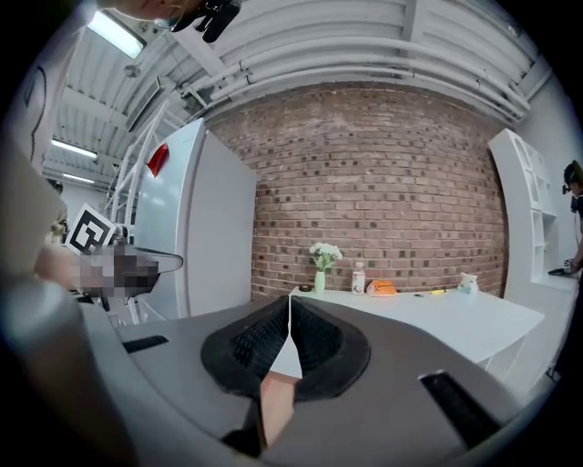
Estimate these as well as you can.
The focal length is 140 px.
(1) What is the distance between the spot at pixel x=244, y=216 and the spot at pixel x=354, y=275, measured point to point (cm)? Return JSON.
Solution: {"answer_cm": 73.0}
(2) What's the 3D distance the spot at pixel x=193, y=314 to the spot at pixel x=324, y=129 (cm)? Return JSON.
Solution: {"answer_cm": 135.3}
(3) What is the depth value of the spot at pixel x=193, y=314 (cm)? Return JSON.
Solution: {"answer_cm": 43.3}
